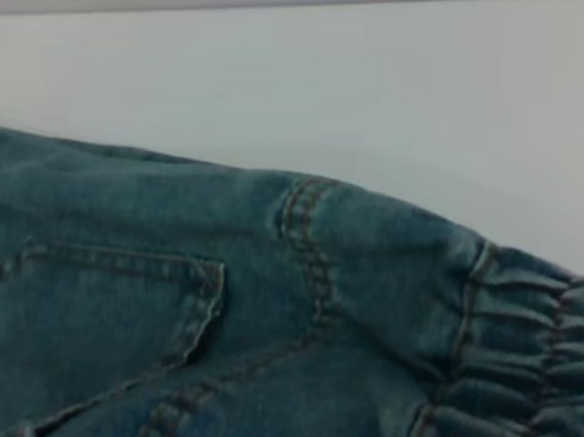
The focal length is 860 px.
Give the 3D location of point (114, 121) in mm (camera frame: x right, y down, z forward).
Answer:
(-82, -45, 396)

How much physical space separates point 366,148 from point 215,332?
3.89 inches

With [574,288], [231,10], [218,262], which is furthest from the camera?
[231,10]

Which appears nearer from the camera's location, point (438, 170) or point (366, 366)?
point (366, 366)

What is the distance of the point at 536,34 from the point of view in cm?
34.6

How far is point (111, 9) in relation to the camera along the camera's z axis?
1.477ft

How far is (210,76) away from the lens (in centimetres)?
39.4

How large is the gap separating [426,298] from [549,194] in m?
0.089

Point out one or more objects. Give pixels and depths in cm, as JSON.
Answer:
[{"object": "waistband", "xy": [527, 417], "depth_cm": 19.4}]

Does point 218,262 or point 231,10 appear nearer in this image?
point 218,262

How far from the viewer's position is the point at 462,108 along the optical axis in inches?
13.17

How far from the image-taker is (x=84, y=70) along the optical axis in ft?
1.401

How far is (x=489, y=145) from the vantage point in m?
0.320

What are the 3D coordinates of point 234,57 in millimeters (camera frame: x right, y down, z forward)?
(-27, -74, 397)

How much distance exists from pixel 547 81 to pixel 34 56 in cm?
26.1

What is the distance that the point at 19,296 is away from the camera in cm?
33.4

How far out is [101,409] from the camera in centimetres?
24.2

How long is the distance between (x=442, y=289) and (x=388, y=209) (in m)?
0.034
